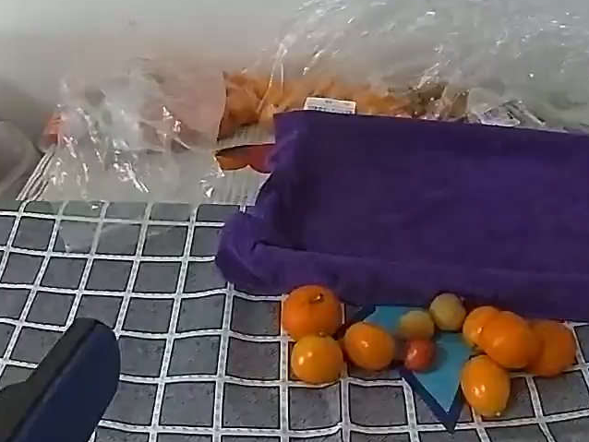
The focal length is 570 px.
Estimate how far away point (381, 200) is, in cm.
51.4
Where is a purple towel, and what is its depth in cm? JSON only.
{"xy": [383, 210], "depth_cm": 50.0}
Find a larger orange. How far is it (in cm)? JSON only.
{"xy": [506, 339], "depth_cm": 33.9}
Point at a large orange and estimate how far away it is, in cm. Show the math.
Location: (311, 310)
Edge pixels: (280, 314), (340, 307)
Apparent span = √((340 − 280)² + (314 − 307)²) = 60 px
True span ≈ 4.2 cm
Distance = focal length × true span ÷ apparent span = 570 × 4.2 ÷ 60 = 39.9 cm
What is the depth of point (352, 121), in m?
0.568
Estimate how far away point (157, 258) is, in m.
0.448
